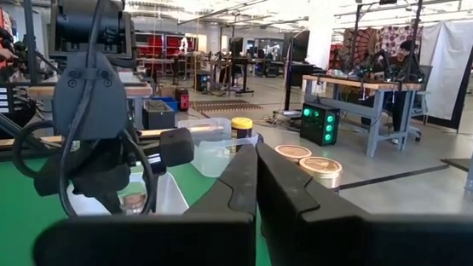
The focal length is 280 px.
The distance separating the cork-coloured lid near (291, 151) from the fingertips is 0.359 m.
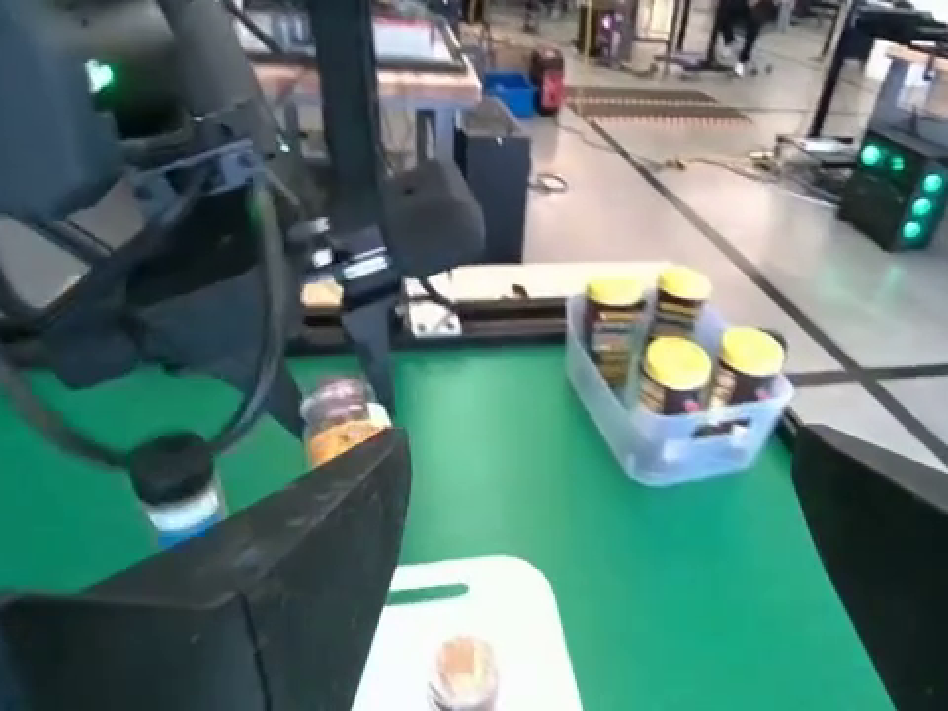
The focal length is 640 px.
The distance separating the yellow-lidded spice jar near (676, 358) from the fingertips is 0.397 m.
